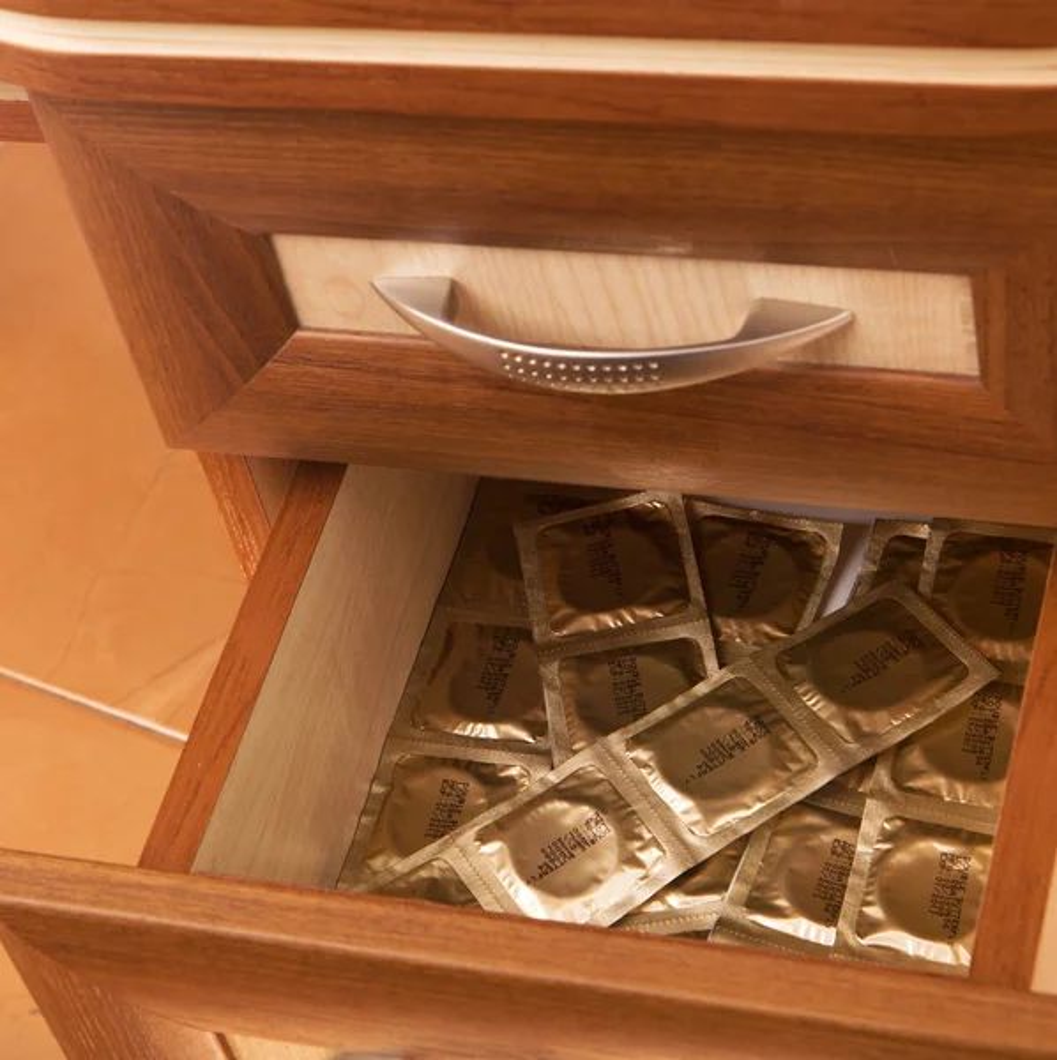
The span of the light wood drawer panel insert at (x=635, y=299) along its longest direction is 0.199 m.
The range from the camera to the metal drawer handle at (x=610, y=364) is 0.664 m.
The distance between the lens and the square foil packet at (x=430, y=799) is 0.882 m.
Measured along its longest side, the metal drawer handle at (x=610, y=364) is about 0.133 m.
